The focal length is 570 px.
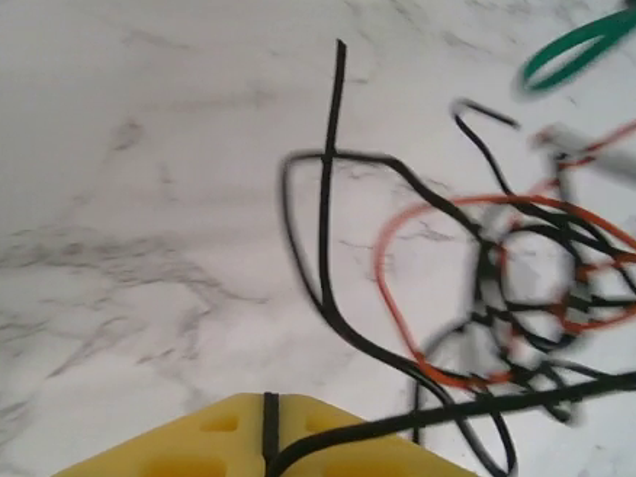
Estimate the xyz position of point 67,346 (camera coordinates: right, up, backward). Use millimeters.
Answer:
(-81, -35, -175)

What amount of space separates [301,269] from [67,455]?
0.346ft

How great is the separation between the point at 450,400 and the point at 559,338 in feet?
0.25

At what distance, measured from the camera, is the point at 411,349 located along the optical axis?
24.4 centimetres

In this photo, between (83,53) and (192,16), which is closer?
(83,53)

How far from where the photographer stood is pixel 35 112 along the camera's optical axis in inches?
7.12

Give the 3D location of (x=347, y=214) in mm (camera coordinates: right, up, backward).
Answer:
(12, 10, -238)

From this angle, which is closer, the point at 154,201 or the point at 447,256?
the point at 154,201

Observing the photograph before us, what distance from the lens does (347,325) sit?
0.754 ft

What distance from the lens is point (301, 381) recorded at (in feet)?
0.71

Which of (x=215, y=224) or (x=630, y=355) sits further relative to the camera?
(x=630, y=355)

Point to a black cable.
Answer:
[385,429]

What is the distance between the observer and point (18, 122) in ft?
0.58

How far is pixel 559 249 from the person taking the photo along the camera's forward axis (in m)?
0.30

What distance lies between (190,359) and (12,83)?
110mm

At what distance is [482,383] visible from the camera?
10.28 inches

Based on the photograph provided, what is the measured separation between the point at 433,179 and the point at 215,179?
106 mm

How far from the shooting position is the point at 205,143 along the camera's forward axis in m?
0.21
